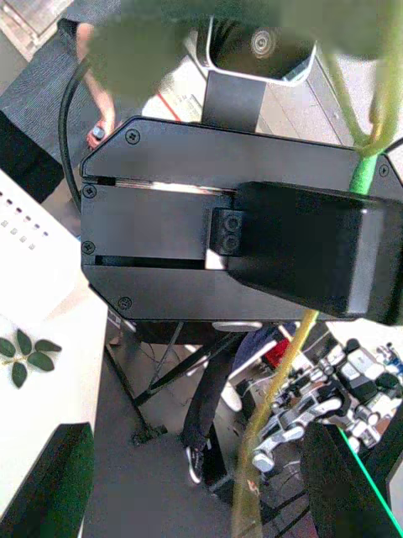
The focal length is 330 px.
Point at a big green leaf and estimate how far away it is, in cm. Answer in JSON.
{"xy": [24, 342], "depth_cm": 57.3}
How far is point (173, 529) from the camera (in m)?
1.673
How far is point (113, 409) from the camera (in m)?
1.941
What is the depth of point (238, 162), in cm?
10.9
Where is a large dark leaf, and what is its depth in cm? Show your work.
Pixel: (38, 359)
Edges: (30, 355), (54, 367)
Size in the image = sqrt((54 - 30)**2 + (367 - 355)**2) = 27 px
True size ~ 4.6 cm
Depth = focal length * true size / size in the image = 330 * 4.6 / 27 = 56.2 cm
